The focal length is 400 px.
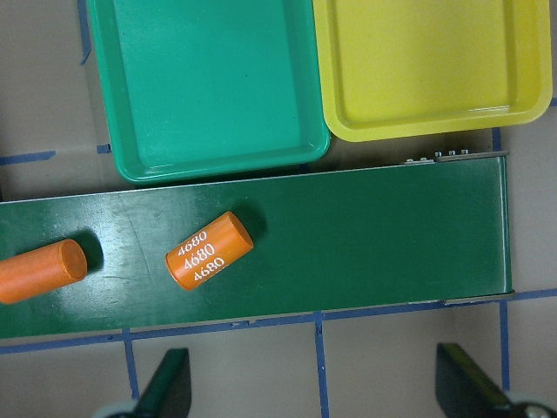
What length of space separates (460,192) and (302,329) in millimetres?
252

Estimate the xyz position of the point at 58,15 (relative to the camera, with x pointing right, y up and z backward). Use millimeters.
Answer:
(-263, 230, -477)

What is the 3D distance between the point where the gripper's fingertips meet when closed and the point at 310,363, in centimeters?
38.7

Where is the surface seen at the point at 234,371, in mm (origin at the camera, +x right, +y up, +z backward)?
(-59, -209, -520)

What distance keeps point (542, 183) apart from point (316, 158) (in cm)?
28.4

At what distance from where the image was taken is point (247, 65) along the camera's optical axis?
1.573 feet

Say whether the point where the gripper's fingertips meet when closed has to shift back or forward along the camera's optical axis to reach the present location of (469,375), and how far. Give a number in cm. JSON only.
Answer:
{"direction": "back", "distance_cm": 4.0}

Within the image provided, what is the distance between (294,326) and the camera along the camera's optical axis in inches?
20.24

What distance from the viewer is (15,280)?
412mm

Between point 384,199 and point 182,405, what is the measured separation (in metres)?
0.33

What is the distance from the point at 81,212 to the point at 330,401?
0.38 metres

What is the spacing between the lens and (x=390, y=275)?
435 millimetres

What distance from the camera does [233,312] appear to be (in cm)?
44.0

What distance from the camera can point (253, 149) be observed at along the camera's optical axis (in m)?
0.49

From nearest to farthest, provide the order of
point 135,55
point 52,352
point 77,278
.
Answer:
1. point 77,278
2. point 135,55
3. point 52,352

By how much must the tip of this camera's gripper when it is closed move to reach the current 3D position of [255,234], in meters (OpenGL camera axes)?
(-0.038, 0.030, -0.273)

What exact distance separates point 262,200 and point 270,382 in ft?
0.82

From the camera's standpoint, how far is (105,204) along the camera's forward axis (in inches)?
16.91

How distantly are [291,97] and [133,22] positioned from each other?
0.673ft

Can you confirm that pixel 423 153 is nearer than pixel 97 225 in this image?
No

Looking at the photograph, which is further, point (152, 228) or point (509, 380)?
point (509, 380)

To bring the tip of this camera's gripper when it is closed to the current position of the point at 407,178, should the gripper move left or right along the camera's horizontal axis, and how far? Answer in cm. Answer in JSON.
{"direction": "right", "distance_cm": 12.2}

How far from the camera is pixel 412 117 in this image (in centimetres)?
48.6

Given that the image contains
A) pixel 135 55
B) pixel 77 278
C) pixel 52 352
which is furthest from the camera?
pixel 52 352

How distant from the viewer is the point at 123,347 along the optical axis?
1.697ft

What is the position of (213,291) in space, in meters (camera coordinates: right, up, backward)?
(-0.072, -0.089, -0.438)

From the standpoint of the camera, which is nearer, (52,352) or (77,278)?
(77,278)
